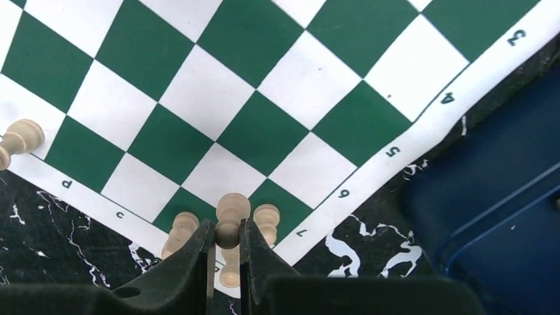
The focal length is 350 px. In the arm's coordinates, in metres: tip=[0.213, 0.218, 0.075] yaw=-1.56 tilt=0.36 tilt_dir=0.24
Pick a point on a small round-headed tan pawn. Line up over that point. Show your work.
Small round-headed tan pawn: pixel (234, 208)
Spot straight below the gripper: (229, 215)
Error right in the picture ~ 0.002 m
Error up in the picture ~ 0.003 m
Picture right, in the arm's axes = (cos(yaw), sin(yaw)) = (cos(-1.56), sin(-1.56)) = (0.011, -1.000)
Picture up, in the arm's axes = (-sin(yaw), cos(yaw)) = (1.000, 0.011)
Move = error right * picture right + error up * picture up = 0.002 * (0.011, -1.000) + 0.003 * (1.000, 0.011) = (0.003, -0.002) m
Target = tip + move = (0.213, 0.218) + (0.003, -0.002) = (0.216, 0.216) m
Distance to move = sqrt(0.003**2 + (-0.002)**2) = 0.004 m
Already lined up (within 0.02 m)? 0.004 < 0.02, so yes
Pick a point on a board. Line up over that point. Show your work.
Board: pixel (271, 96)
Spot straight below the gripper: (229, 215)
Error right in the picture ~ 0.017 m
Error up in the picture ~ 0.041 m
Picture right, in the arm's axes = (cos(yaw), sin(yaw)) = (cos(-1.56), sin(-1.56)) = (0.011, -1.000)
Picture up, in the arm's axes = (-sin(yaw), cos(yaw)) = (1.000, 0.011)
Move = error right * picture right + error up * picture up = 0.017 * (0.011, -1.000) + 0.041 * (1.000, 0.011) = (0.041, -0.017) m
Target = tip + move = (0.213, 0.218) + (0.041, -0.017) = (0.254, 0.201) m
Distance to move = sqrt(0.041**2 + (-0.017)**2) = 0.044 m
Already lined up (within 0.02 m)? 0.044 >= 0.02, so no
